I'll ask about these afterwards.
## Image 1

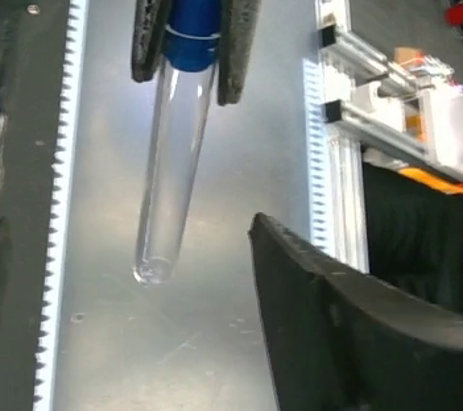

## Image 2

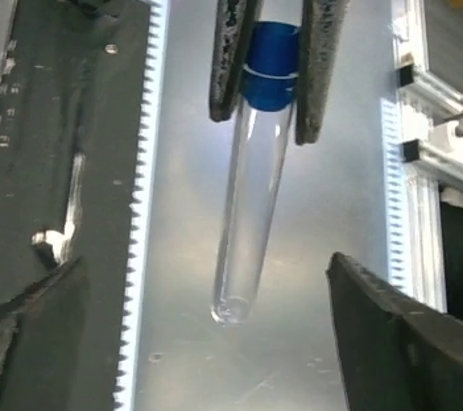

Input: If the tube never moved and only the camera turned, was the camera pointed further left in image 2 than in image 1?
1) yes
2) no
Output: 1)
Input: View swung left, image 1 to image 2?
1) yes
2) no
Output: 1)
